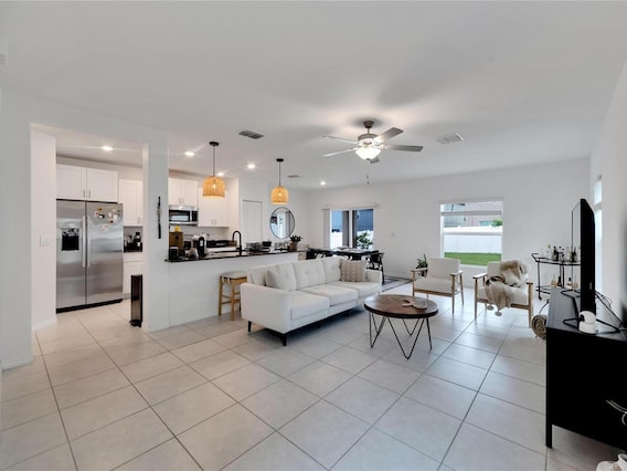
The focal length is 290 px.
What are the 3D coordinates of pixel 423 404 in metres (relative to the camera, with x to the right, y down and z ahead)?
(0.85, 1.29, 2.20)

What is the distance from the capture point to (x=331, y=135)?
3963mm

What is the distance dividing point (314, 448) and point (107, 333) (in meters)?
3.33

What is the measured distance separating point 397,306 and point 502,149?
328cm

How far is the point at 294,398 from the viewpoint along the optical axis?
7.60 ft

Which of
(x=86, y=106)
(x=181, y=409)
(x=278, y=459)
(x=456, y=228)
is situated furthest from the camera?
(x=456, y=228)

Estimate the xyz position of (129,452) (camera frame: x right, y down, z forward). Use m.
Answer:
(-1.10, 1.31, 1.82)

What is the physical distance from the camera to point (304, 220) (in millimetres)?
9755

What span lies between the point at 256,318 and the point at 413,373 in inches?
75.4

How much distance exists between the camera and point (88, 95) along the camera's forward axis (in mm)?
3009

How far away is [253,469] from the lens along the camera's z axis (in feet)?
5.44

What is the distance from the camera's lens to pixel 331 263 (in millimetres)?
4884

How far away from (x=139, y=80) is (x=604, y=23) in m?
3.53

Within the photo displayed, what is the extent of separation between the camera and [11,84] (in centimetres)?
281

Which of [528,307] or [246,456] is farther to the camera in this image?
[528,307]

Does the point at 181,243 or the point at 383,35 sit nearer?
the point at 383,35

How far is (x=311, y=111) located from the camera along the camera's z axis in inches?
126

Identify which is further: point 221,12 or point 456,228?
point 456,228

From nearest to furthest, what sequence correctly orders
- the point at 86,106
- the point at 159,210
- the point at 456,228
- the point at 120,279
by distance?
the point at 86,106
the point at 159,210
the point at 120,279
the point at 456,228

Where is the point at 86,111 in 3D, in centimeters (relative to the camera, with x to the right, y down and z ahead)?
(-252, -138, 339)

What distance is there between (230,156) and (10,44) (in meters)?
3.10

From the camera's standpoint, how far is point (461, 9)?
1707 millimetres

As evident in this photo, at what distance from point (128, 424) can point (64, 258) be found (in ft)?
12.7
